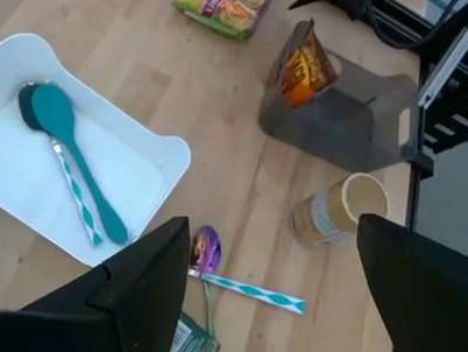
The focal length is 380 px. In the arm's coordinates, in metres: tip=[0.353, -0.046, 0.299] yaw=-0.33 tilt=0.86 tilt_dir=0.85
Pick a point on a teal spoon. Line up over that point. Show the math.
Teal spoon: at (51, 108)
Going straight down, the gripper lands at: (121, 301)
Offset right in the image ≈ -0.094 m
Offset up in the image ≈ 0.178 m
Image right, in the arm's axes = (cos(yaw), sin(yaw)) = (cos(-0.33), sin(-0.33)) = (0.946, -0.324)
Image up, in the arm's axes = (-sin(yaw), cos(yaw)) = (0.324, 0.946)
Move = offset right · image right + offset up · image up = -0.094 · (0.946, -0.324) + 0.178 · (0.324, 0.946) = (-0.031, 0.199) m
New position = tip + move = (0.353, -0.046) + (-0.031, 0.199) = (0.322, 0.153) m
Distance to move = √((-0.031)² + 0.199²) = 0.201 m
Lined up already (within 0.02 m)? 0.201 ≥ 0.02, so no
